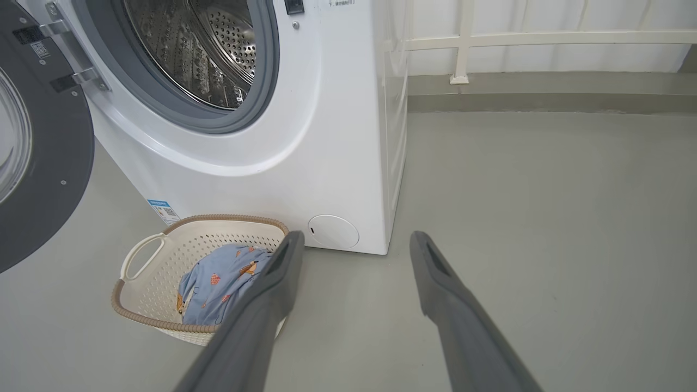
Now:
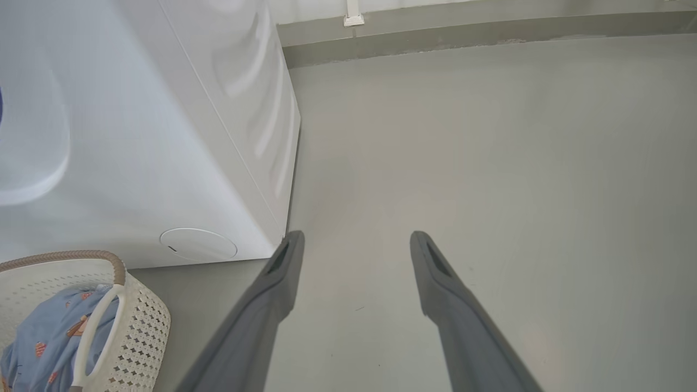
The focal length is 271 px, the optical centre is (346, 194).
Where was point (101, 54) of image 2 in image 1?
[353, 96]
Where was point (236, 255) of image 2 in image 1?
[354, 246]
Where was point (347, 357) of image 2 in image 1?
[438, 345]
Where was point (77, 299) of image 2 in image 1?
[245, 250]
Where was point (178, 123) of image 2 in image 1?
[374, 141]
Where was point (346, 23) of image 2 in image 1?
[452, 81]
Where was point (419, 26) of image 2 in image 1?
[519, 90]
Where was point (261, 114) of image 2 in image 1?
[396, 144]
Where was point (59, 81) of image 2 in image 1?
[318, 106]
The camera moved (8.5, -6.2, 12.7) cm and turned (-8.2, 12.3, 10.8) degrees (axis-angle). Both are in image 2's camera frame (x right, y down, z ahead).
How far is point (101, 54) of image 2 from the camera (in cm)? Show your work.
In image 1: (353, 96)
Lens distortion: too large to triangulate
Depth by eye ≈ 18.3 cm
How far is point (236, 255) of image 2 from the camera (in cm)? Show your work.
In image 1: (354, 246)
Lens distortion: small
With the camera's turn undone = (354, 246) rotated by (8.2, -12.3, -10.8) degrees = (302, 210)
Parallax in x = 302 - 236 = 66 px
Pixels from centre = 302 - 346 = -44 px
Depth = (focal length * move right - pixels from centre * move ahead) / parallax = (271 * 8.5 - (-44) * 12.7) / 66 = (2303.5 - (-558.8)) / 66 = 2862.3 / 66 = 43.4 cm
